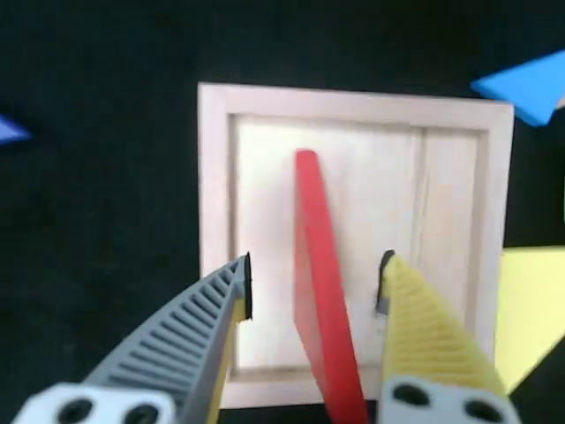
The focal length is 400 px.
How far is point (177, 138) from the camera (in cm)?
15.1
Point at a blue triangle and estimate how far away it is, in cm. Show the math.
Location: (532, 86)
Opposite edges: (517, 66), (536, 125)
Span in pixels = √((536 - 517)² + (125 - 66)²) = 62 px
Real span ≈ 2.6 cm
Depth = focal length × real span / span in pixels = 400 × 2.6 / 62 = 16.8 cm
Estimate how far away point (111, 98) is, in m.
0.147
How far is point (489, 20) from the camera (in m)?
0.161
